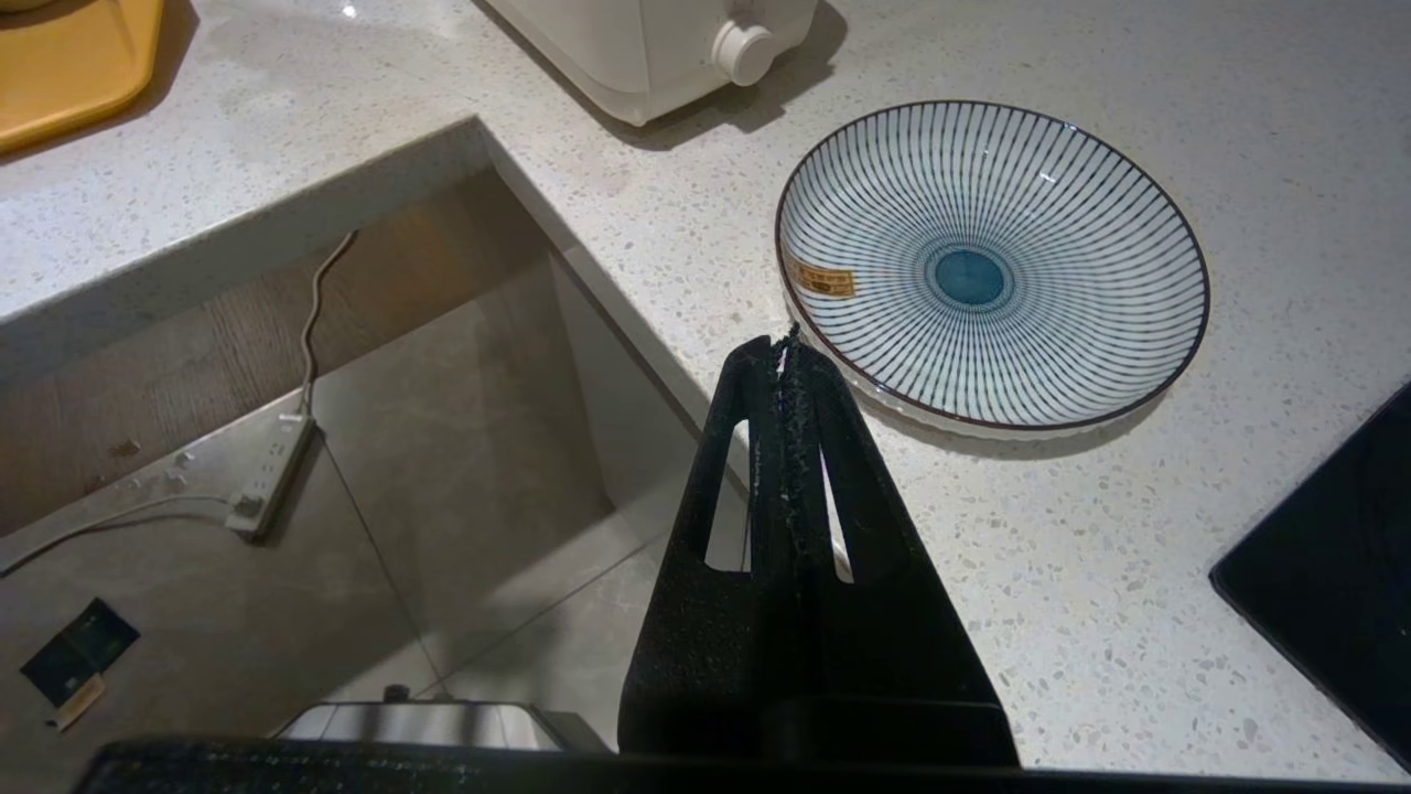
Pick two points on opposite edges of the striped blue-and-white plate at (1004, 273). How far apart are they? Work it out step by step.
Physical span ≈ 18.5 cm
Edges: (777, 217), (1205, 324)
Span in pixels = √((1205 - 777)² + (324 - 217)²) = 441 px
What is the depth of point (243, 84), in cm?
41.3
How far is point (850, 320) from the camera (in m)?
0.32
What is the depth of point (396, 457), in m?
1.25
